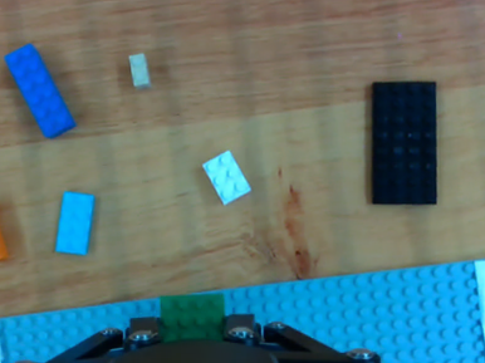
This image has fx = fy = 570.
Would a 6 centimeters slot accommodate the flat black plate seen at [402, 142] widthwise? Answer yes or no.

Yes

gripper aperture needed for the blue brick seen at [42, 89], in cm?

~1.6 centimeters

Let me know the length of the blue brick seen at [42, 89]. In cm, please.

~4.8 centimeters

